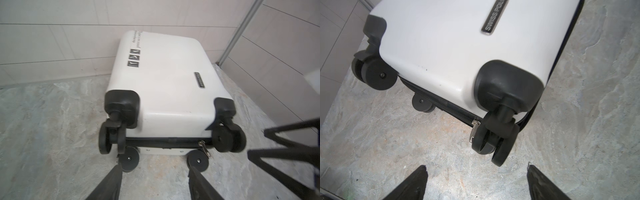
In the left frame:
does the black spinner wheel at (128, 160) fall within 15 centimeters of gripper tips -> Nope
